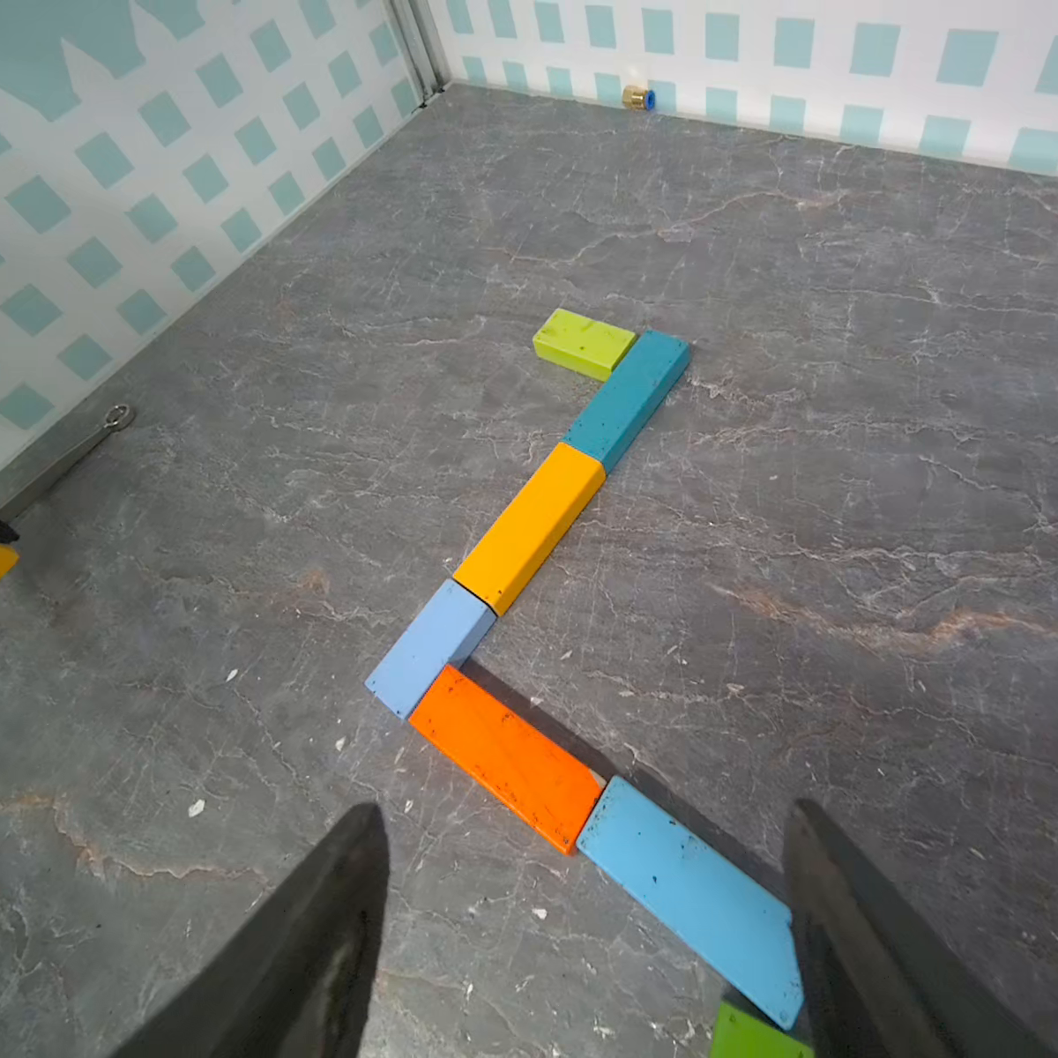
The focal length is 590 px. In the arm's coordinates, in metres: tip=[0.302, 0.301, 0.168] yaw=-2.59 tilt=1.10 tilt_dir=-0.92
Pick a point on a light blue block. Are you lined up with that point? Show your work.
Light blue block: pixel (688, 893)
Going straight down, the gripper lands at: (668, 916)
Error right in the image ≈ 0.007 m
Error up in the image ≈ 0.006 m
Image right, in the arm's axes = (cos(yaw), sin(yaw)) = (cos(-2.59), sin(-2.59)) = (-0.852, -0.524)
Image up, in the arm's axes = (-sin(yaw), cos(yaw)) = (0.524, -0.852)
Move = error right * image right + error up * image up = 0.007 * (-0.852, -0.524) + 0.006 * (0.524, -0.852) = (-0.003, -0.009) m
Target = tip + move = (0.302, 0.301) + (-0.003, -0.009) = (0.299, 0.292) m
Length of the move = sqrt((-0.003)^2 + (-0.009)^2) = 0.009 m
Lined up (within 0.02 m)? 0.009 < 0.02, so yes
